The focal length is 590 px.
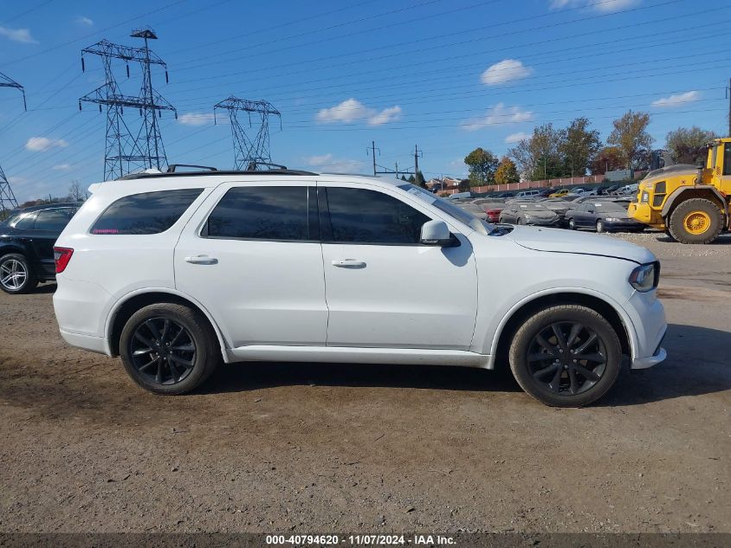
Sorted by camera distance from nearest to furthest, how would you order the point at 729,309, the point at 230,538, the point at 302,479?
the point at 230,538 < the point at 302,479 < the point at 729,309

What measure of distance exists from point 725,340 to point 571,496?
4.00 metres

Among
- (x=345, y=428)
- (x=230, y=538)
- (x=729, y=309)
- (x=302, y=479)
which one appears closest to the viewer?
(x=230, y=538)

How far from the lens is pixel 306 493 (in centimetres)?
320

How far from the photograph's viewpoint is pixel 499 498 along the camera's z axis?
10.2 ft

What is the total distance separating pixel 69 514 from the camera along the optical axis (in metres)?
3.02

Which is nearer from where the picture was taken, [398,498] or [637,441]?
[398,498]

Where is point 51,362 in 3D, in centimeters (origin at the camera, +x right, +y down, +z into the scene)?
(-310, 87, 582)

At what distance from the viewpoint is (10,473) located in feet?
11.4

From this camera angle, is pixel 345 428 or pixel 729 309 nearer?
pixel 345 428

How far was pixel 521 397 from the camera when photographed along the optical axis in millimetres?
4540

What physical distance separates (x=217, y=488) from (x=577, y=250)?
287 centimetres

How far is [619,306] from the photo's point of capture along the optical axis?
4.15 m

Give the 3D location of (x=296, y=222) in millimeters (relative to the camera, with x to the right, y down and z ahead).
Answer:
(-533, -396, 4558)

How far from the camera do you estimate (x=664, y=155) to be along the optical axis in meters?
19.8

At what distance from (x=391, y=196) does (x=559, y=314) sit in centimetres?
150

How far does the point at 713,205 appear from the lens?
16.6m

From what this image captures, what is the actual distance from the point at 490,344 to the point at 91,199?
3.46 m

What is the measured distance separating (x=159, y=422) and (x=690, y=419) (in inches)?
147

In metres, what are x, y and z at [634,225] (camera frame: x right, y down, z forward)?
(9.63, -1.74, 21.09)

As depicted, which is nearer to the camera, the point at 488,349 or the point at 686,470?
the point at 686,470

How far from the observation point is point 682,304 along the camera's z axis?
8246mm

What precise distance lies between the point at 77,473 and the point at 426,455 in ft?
6.79
